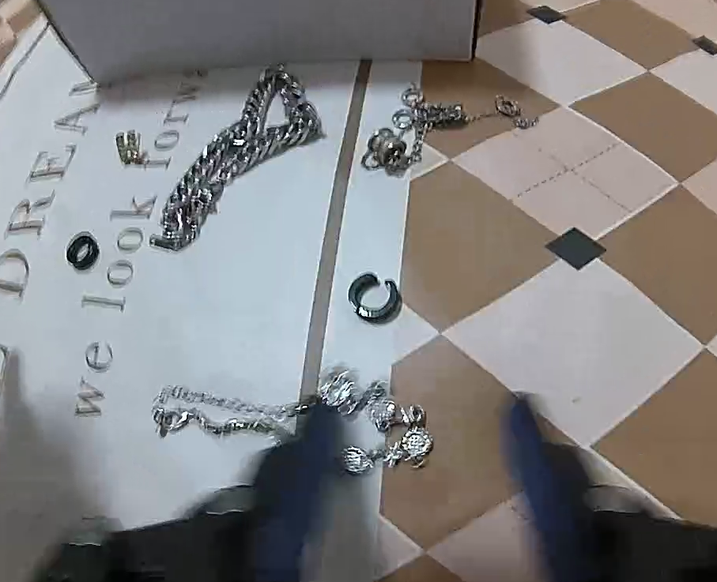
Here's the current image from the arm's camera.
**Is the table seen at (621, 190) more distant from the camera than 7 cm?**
Yes

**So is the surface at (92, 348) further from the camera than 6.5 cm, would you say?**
Yes

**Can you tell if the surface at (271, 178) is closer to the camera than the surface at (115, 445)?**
No

